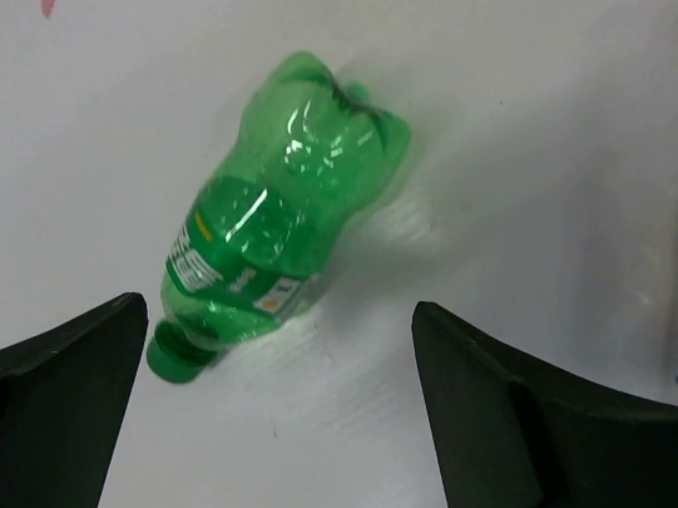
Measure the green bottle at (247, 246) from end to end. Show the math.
True size ≈ 16.0 cm
Edge pixels: (159, 375), (358, 86)
Apparent size = √((358 − 159)² + (375 − 86)²) = 351 px
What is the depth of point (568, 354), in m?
0.20
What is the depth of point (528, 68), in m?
0.20
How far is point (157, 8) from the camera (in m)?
0.25
